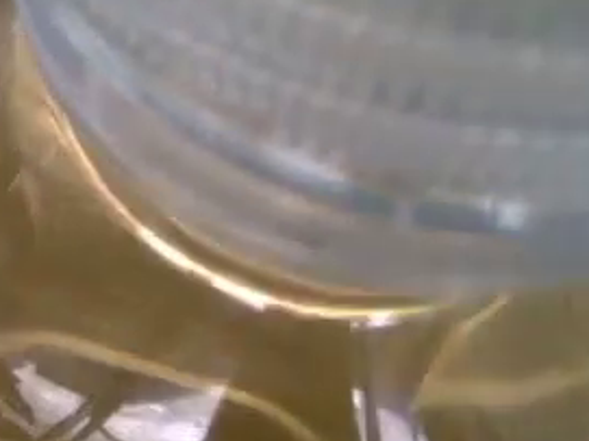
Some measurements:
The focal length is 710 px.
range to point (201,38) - 205 mm
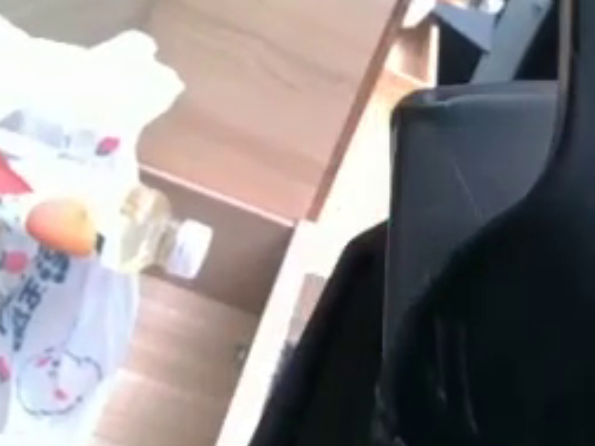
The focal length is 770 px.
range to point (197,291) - 1026 mm
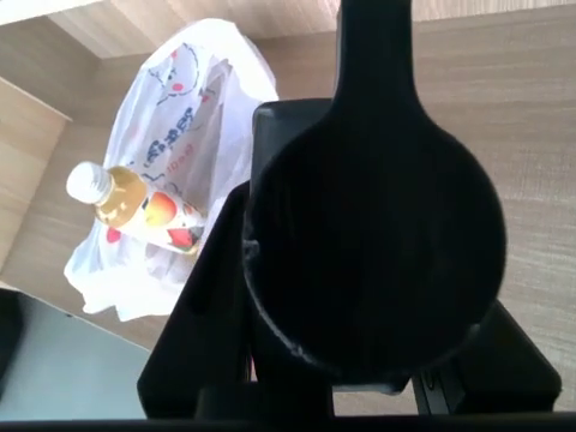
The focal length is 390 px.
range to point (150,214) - 426 mm
